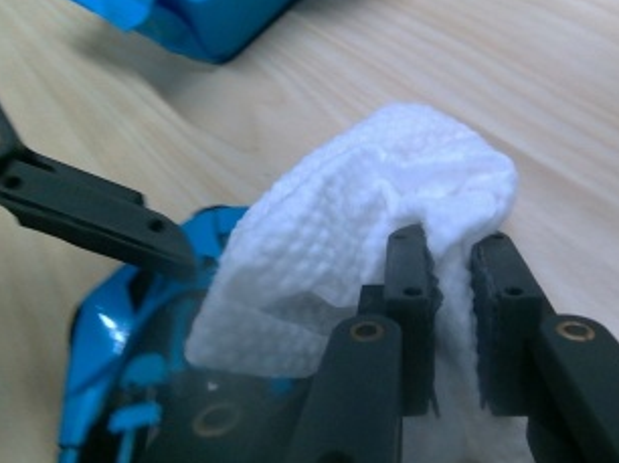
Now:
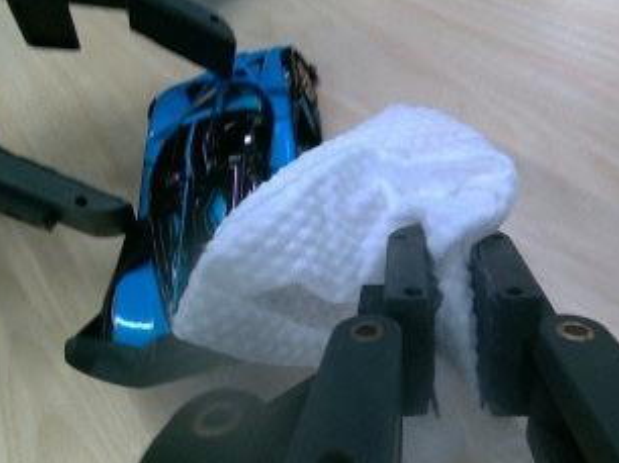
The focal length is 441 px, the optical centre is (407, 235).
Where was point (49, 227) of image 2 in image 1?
moved
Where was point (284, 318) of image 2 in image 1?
moved
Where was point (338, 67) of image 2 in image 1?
hidden
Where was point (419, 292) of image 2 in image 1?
on the gripper
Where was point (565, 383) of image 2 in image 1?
on the gripper
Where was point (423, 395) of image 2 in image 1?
on the gripper
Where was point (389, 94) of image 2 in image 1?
hidden
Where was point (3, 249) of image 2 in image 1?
out of view
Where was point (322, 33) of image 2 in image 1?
hidden
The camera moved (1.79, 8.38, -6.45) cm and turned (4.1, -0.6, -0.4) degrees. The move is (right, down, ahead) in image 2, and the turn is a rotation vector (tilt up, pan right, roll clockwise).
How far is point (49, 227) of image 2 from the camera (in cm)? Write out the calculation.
Same point in image 1: it moved, so can't triangulate
Estimated depth ~ 13.3 cm
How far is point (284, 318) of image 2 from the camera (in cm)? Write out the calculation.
Same point in image 1: it moved, so can't triangulate
Estimated depth ~ 8.4 cm
